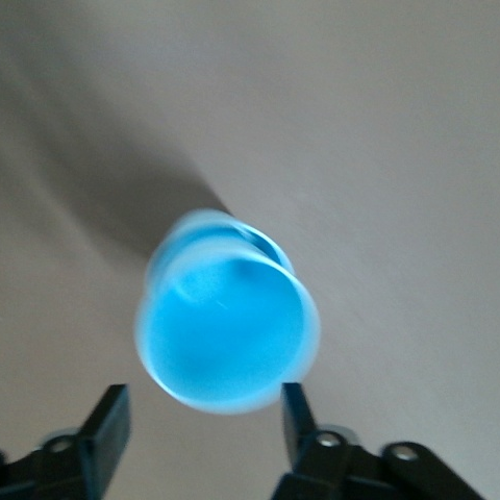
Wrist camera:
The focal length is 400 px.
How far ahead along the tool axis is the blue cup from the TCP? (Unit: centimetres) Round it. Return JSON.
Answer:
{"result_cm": 11}
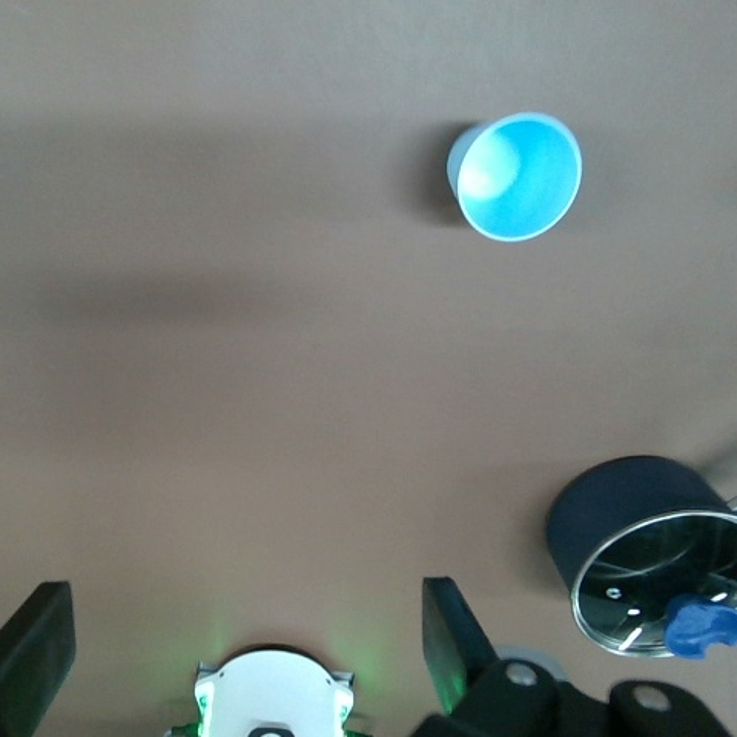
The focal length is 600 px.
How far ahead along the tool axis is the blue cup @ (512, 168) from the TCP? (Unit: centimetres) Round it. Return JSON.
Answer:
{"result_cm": 29}
